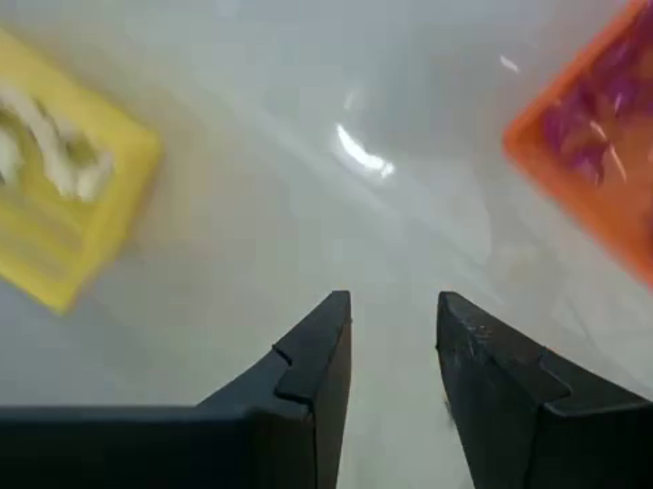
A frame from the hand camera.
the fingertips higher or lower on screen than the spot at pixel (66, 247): lower
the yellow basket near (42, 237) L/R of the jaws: left
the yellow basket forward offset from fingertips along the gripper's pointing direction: 6 inches
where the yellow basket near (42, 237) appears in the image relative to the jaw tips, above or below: above
